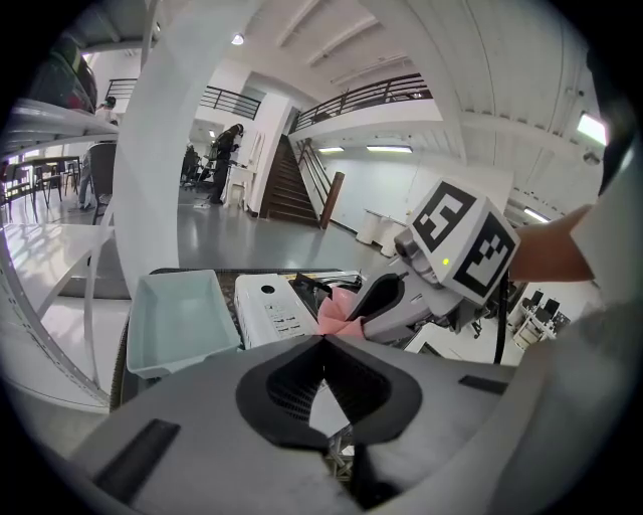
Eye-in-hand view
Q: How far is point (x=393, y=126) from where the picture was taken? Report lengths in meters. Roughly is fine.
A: 2.1 m.
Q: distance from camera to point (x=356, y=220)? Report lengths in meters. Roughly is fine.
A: 3.8 m.
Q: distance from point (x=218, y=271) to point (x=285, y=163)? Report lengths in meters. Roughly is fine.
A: 4.3 m.
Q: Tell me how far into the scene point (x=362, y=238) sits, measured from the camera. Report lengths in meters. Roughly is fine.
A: 3.4 m.
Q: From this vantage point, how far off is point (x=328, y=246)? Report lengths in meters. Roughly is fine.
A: 2.4 m.
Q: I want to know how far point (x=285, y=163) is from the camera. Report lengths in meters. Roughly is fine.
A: 3.7 m.
